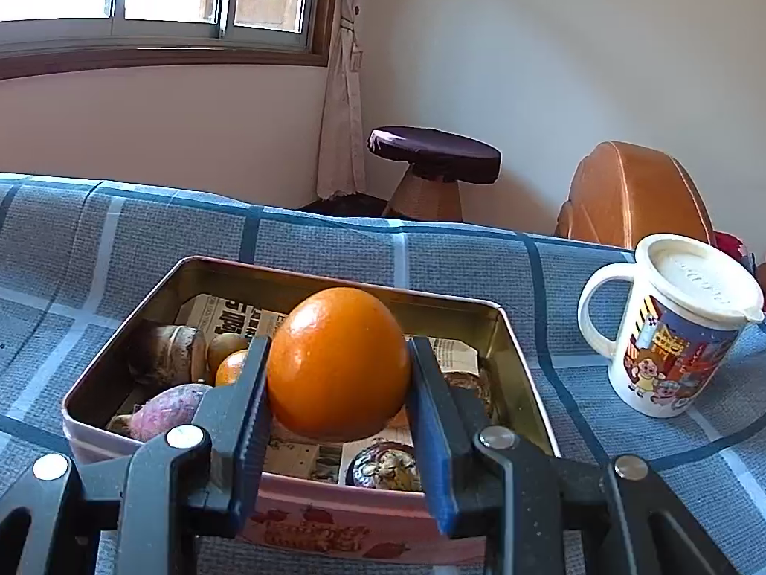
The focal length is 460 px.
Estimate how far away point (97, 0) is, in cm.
116.1
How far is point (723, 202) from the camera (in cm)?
174.4
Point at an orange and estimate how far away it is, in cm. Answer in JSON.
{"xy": [338, 363], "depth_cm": 9.4}
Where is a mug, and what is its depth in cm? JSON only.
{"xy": [673, 337], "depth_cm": 20.8}
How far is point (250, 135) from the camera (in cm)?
190.6
